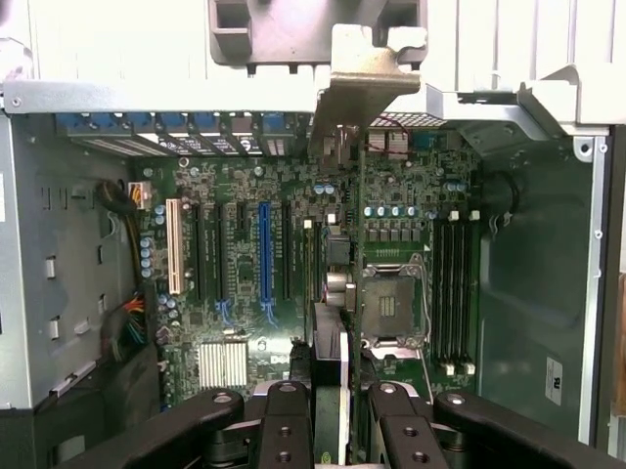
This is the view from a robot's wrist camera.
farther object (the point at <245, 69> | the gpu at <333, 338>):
point at <245, 69>
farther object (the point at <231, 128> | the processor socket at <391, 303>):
processor socket at <391, 303>
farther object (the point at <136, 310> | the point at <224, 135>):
point at <136, 310>
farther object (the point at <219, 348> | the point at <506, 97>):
point at <219, 348>
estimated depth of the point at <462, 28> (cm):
37
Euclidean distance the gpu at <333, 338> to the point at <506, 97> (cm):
19
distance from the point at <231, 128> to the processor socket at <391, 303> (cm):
22
